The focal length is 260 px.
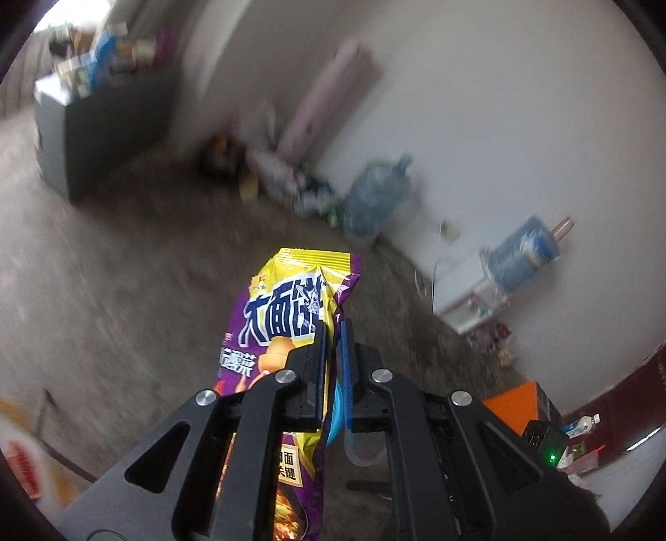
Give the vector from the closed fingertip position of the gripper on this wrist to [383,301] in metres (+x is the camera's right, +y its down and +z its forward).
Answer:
(0.220, 0.129, 1.003)

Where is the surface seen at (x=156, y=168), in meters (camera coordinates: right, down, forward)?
(-0.760, -0.410, 0.840)

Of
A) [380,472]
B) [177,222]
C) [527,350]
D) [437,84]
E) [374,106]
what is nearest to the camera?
[380,472]

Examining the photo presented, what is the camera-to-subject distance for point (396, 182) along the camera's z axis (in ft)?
3.55

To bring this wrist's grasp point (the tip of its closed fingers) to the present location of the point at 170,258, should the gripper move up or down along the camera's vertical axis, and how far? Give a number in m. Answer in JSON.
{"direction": "up", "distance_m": 0.055}

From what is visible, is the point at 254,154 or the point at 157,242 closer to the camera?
the point at 157,242

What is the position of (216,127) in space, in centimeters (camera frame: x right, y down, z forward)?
(-56.8, -66.2, 100.8)

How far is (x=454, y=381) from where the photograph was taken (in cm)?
106.8

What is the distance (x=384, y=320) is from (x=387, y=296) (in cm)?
14.4

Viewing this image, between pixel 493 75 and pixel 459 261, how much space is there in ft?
3.52

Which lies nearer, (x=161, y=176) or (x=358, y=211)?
(x=161, y=176)

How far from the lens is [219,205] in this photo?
93.1 cm

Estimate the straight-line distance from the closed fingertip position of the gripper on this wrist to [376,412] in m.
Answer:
0.07

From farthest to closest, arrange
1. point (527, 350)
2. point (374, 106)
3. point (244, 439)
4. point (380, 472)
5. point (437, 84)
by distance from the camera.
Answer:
point (527, 350) → point (374, 106) → point (437, 84) → point (380, 472) → point (244, 439)

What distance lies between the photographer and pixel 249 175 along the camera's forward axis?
1.03 m

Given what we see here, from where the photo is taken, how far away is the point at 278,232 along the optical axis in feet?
3.36

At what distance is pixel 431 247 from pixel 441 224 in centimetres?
15.7

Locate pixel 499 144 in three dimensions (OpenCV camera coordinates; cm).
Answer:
(81.6, -59.9, 97.9)

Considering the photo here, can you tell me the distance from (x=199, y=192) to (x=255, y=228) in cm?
28.9

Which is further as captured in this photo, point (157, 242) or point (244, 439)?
point (157, 242)

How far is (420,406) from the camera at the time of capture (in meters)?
0.06

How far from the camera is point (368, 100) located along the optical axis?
1.11 m

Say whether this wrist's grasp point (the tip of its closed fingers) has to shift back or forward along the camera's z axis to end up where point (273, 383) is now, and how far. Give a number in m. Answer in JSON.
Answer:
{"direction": "back", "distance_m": 0.060}

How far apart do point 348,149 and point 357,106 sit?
245 mm

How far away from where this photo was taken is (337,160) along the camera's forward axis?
1.35m

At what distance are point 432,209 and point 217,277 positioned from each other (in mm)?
1102

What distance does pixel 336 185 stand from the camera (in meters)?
1.44
